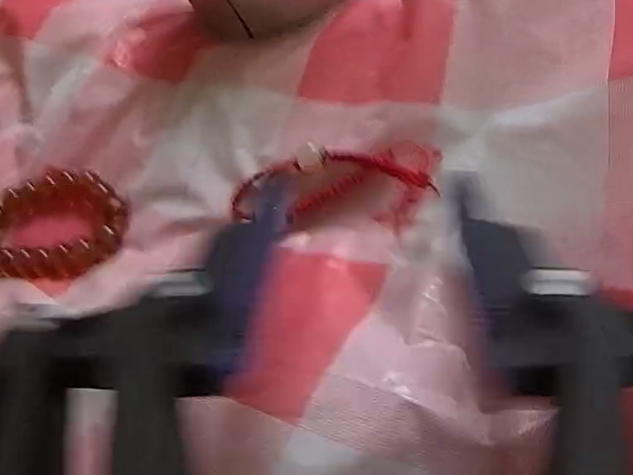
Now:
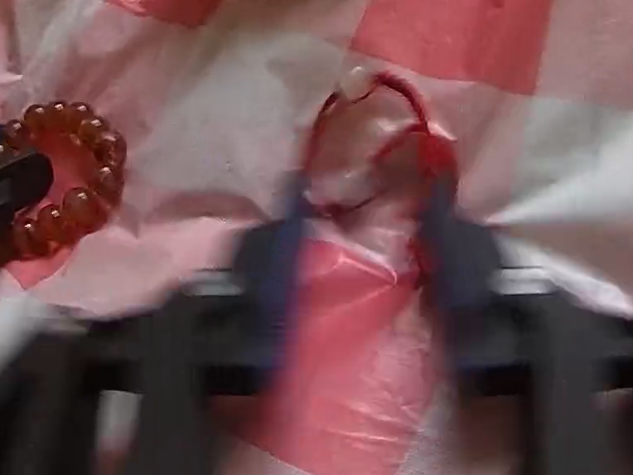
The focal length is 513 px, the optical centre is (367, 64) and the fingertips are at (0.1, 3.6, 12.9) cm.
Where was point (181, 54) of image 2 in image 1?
[166, 104]
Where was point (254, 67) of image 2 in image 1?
[223, 113]
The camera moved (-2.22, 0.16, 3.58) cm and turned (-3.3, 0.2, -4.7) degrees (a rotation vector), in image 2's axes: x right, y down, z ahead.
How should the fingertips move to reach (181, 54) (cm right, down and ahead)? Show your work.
Same point in image 1: (166, 104)
Lens distortion: too large to triangulate
Depth ≈ 16.5 cm
Right of the camera ≈ -6.3 cm
Down from the camera ≈ -0.3 cm
From the fingertips = (right, down, depth) − fingertips = (-6.3, -0.3, 16.5) − (0.1, 3.6, 12.9) = (-6.4, -3.9, 3.6) cm
Between the fingers? no
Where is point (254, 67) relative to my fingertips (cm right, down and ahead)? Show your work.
Same point in image 1: (223, 113)
Lens distortion: too large to triangulate
Depth ≈ 15.4 cm
Right of the camera = (x − centre x) × depth / focal length = (254 − 367) × 15.4 / 513 = -3.4 cm
Down from the camera = (y − centre y) × depth / focal length = (67 − 64) × 15.4 / 513 = 0.1 cm
From the fingertips = (right, down, depth) − fingertips = (-3.4, 0.1, 15.4) − (0.1, 3.6, 12.9) = (-3.5, -3.5, 2.5) cm
Between the fingers? no
